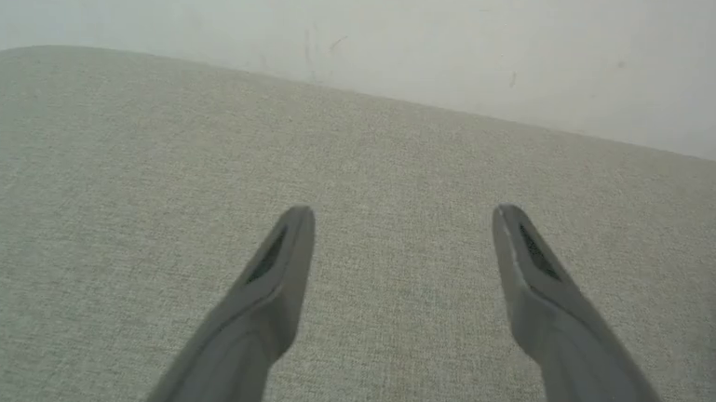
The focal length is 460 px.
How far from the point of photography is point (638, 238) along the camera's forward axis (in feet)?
0.954

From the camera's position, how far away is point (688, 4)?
0.452 meters

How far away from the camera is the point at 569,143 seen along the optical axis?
0.390 metres

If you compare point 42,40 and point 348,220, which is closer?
point 348,220

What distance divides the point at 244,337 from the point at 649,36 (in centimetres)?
58.5

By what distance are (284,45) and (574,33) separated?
1.168ft

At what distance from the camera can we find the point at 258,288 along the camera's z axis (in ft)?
0.275

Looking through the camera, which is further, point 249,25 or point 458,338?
point 249,25

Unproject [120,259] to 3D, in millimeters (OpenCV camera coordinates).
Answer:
(-120, 29, 253)

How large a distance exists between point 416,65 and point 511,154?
0.790ft

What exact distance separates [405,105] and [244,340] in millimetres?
375

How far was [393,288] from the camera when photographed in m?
0.246

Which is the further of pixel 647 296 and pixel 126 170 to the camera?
pixel 126 170

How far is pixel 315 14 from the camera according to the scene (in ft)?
1.776

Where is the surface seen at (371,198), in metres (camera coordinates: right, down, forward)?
(0.009, -0.002, 0.301)

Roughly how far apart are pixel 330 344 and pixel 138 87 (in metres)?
0.305

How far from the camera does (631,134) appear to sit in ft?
1.862

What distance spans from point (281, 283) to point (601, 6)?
53.9cm

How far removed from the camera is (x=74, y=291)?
0.783ft

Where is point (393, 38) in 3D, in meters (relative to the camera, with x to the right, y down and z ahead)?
(0.042, -0.199, 0.544)

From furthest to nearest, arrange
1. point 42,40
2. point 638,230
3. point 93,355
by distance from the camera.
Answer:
point 42,40 > point 638,230 > point 93,355

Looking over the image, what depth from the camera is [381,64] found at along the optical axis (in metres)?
0.568

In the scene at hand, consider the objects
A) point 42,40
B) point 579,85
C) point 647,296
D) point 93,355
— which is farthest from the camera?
point 42,40
